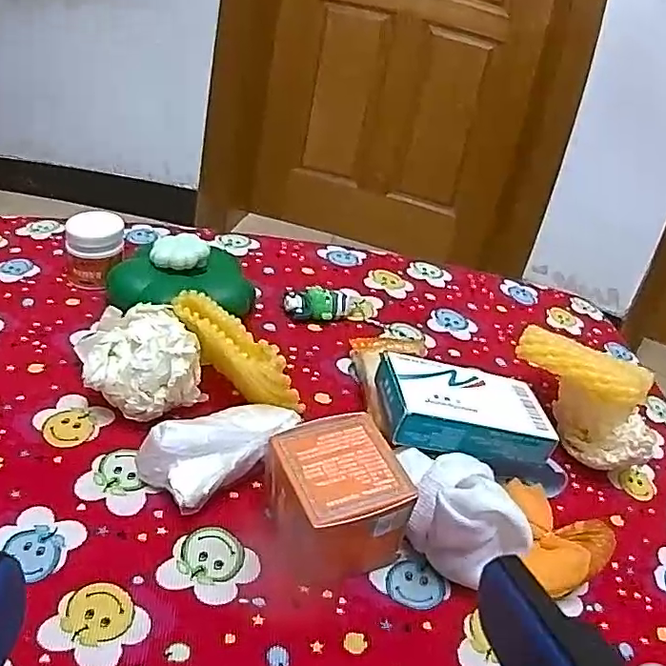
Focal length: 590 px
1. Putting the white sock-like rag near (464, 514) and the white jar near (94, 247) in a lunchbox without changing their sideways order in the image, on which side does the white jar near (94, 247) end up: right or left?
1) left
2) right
1)
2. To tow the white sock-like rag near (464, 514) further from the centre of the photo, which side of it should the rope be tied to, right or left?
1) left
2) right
2)
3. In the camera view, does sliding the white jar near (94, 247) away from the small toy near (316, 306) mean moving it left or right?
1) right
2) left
2)
